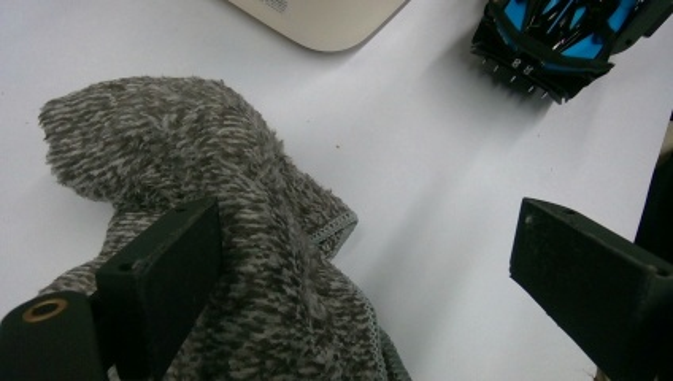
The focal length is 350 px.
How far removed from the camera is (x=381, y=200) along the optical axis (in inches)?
7.26

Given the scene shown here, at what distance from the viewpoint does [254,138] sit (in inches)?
4.34

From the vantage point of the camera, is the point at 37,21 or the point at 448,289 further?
the point at 37,21

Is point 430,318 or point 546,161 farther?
point 546,161

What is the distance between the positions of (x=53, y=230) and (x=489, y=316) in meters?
0.216

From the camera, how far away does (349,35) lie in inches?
8.86

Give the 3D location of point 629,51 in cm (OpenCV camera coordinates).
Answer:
(20.5, -9.8, 24.0)

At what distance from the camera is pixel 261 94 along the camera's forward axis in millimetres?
205

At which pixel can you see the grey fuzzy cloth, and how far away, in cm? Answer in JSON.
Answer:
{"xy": [237, 164], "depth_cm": 10.2}

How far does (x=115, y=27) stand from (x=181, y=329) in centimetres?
22.6

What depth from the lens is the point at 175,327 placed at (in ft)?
0.216

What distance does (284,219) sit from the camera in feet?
0.328

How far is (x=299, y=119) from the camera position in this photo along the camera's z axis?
0.200 meters

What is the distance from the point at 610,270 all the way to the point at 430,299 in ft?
0.351

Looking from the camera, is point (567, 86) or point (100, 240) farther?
point (567, 86)

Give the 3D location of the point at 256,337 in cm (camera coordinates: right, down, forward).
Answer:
(-1.9, 3.4, 8.0)

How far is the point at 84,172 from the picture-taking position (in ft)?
0.430

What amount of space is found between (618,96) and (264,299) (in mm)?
263
